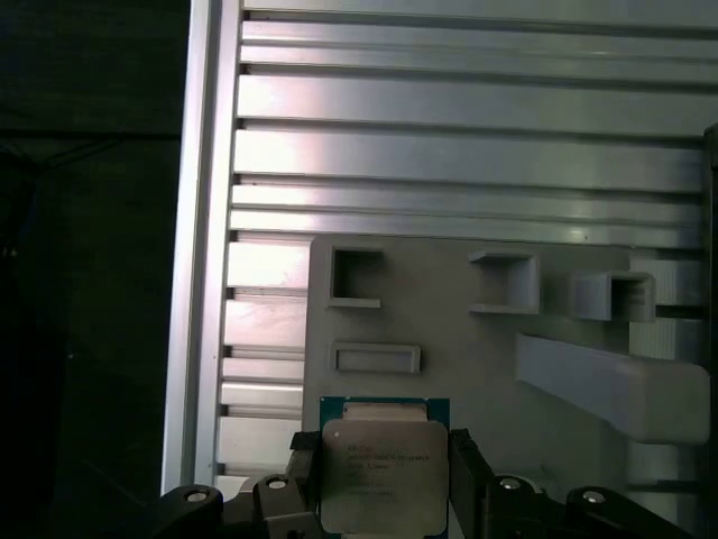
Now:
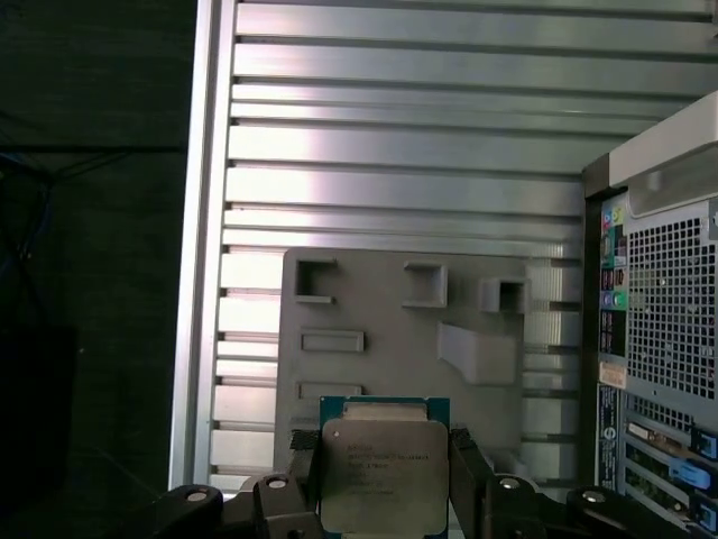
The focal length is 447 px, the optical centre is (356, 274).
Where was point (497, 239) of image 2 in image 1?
[590, 223]
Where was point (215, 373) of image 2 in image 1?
[220, 400]
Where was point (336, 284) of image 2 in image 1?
[381, 283]
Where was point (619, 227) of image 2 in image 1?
out of view
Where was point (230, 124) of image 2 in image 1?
[239, 72]
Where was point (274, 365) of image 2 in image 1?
[298, 390]
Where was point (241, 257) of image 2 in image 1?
[254, 247]
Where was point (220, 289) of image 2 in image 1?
[226, 288]
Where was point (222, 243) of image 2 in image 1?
[229, 228]
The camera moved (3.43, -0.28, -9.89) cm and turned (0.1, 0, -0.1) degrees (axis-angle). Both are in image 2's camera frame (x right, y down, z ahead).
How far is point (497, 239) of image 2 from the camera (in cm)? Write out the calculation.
Match in image 1: (590, 223)
Lens distortion: small
With the camera's turn undone = (590, 223) rotated by (-0.1, 0, 0.1) degrees = (590, 224)
Disparity in x = 590 - 497 = 93 px
Pixels from centre = 590 - 356 = 234 px
Depth = (focal length * move right - pixels from centre * move ahead) / disparity = (447 * 3.43 - 234 * (-9.89)) / 93 = (1533.21 - (-2314.26)) / 93 = 3847.47 / 93 = 41.4 cm
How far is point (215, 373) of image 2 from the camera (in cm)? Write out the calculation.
Match in image 1: (220, 400)
Lens distortion: small
With the camera's turn undone = (220, 400) rotated by (-0.1, 0, 0.1) degrees = (220, 401)
Disparity in y = 401 - 373 = 28 px
Pixels from centre = 401 - 274 = 127 px
Depth = (focal length * move down - pixels from centre * move ahead) / disparity = (447 * (-0.28) - 127 * (-9.89)) / 28 = (-125.16 - (-1256.03)) / 28 = 1130.87 / 28 = 40.4 cm
